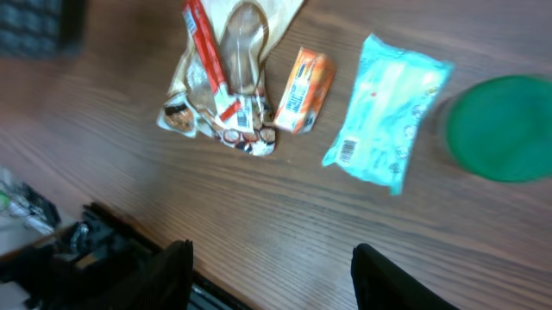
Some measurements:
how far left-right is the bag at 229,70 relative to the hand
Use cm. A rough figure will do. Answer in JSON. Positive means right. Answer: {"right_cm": -5}
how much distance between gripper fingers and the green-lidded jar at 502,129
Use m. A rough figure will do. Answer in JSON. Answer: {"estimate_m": 0.17}
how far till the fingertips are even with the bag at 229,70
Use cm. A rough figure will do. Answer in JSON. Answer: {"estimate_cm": 25}
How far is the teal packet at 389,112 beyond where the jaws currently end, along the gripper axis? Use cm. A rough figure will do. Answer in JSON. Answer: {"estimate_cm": 17}
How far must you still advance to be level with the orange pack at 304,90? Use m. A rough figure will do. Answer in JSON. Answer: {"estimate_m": 0.18}
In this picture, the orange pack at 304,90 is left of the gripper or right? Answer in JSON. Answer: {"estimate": "right"}
